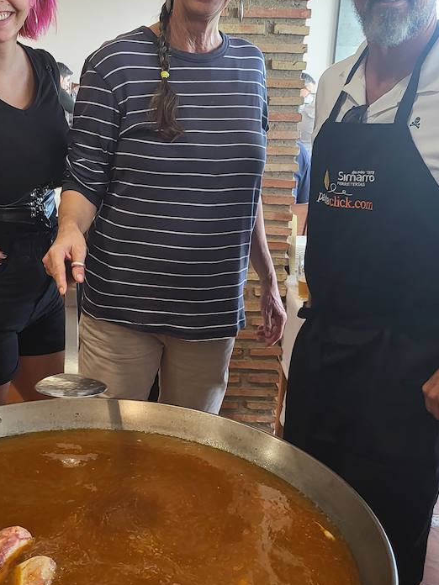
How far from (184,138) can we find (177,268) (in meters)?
0.32

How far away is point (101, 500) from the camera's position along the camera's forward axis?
4.05 feet

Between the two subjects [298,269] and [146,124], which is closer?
[146,124]

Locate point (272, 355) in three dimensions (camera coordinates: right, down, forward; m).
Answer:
(0.24, 0.29, 3.31)

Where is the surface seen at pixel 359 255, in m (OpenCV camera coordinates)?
(0.29, -0.08, 1.52)

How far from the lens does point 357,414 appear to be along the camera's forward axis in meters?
1.57

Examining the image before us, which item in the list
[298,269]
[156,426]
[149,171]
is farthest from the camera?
[298,269]

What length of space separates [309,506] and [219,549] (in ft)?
0.62

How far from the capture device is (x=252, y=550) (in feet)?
3.79

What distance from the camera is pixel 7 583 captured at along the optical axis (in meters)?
1.03

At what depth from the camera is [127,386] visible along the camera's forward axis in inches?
74.7

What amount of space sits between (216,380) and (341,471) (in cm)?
47

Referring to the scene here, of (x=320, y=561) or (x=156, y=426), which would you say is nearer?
(x=320, y=561)

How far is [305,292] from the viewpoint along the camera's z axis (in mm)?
2684

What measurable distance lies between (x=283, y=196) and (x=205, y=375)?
1.58 metres

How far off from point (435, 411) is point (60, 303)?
42.5 inches

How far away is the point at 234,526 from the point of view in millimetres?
1204

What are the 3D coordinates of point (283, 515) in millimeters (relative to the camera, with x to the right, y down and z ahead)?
(107, 379, 1229)

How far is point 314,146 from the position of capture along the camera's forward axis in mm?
1679

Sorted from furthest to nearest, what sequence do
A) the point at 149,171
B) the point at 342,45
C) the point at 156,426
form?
the point at 342,45 > the point at 149,171 > the point at 156,426

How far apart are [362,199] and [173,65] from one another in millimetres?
586

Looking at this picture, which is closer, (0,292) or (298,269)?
(0,292)

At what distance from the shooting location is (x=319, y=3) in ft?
44.3
